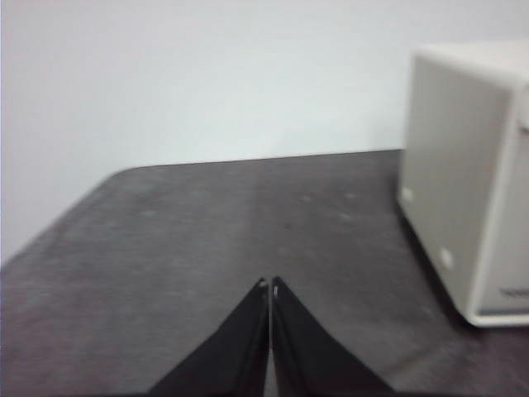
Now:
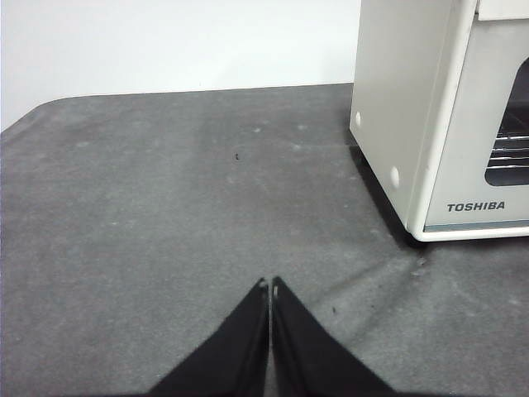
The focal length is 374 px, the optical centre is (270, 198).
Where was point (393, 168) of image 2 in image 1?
[443, 248]
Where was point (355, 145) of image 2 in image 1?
[404, 216]
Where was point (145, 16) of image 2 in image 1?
[207, 97]
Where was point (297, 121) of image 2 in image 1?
[346, 190]
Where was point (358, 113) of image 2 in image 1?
[408, 189]
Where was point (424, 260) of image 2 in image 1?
[479, 345]
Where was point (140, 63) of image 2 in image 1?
[200, 137]
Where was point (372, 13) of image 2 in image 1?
[415, 100]
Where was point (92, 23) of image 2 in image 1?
[161, 104]
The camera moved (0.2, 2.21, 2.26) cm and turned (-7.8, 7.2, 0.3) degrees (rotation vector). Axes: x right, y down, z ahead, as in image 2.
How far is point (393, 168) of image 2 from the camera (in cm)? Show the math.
Same point in image 1: (443, 248)
Lens distortion: small
Corrected for the turn = (443, 248) rotated by (7.8, -7.2, -0.3) degrees = (388, 195)
Parallax in y = 195 - 168 = 27 px
Pixels from centre = 195 - 198 = -3 px
Depth = (focal length * move down - pixels from centre * move ahead) / parallax = (374 * 2.21 - (-3) * 2.26) / 27 = (826.54 - (-6.78)) / 27 = 833.32 / 27 = 30.9 cm
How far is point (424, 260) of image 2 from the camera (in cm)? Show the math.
Same point in image 1: (479, 345)
Lens distortion: small
Corrected for the turn = (479, 345) rotated by (7.8, -7.2, -0.3) degrees = (415, 281)
Parallax in y = 281 - 260 = 21 px
Pixels from centre = 281 - 198 = 83 px
Depth = (focal length * move down - pixels from centre * move ahead) / parallax = (374 * 2.21 - 83 * 2.26) / 21 = (826.54 - 187.58) / 21 = 638.96 / 21 = 30.4 cm
